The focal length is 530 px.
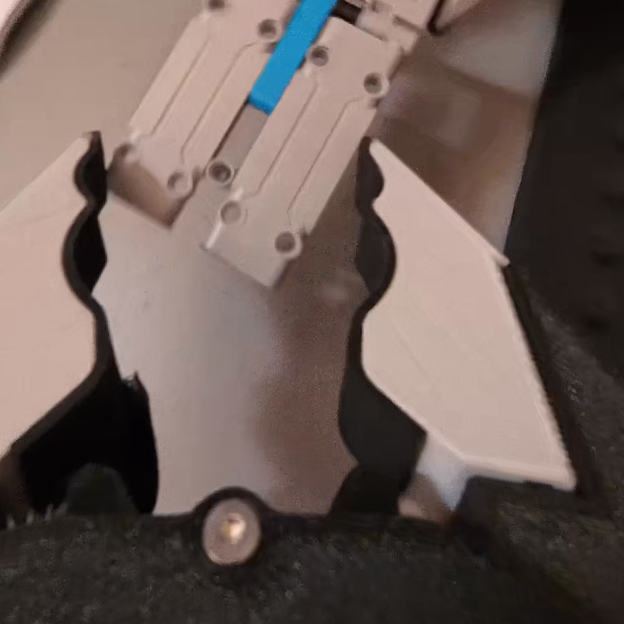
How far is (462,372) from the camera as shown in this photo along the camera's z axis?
3.12 inches

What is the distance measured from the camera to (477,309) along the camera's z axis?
8.8cm

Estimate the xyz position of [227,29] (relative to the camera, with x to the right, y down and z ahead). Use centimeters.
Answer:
(-2.3, -7.8, 13.0)

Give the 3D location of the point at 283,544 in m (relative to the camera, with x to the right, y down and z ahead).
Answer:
(-0.004, 0.021, 0.057)

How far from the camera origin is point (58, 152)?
209 mm

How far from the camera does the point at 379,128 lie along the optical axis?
0.21 meters

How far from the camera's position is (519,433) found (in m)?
0.07

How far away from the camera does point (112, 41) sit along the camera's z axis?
219 millimetres

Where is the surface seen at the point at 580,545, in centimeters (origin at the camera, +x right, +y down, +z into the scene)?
(2.6, 2.2, 6.6)

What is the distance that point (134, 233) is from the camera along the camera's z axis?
0.671 ft

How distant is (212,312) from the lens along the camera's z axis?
20.0 cm

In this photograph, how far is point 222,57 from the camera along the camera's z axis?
0.427 feet
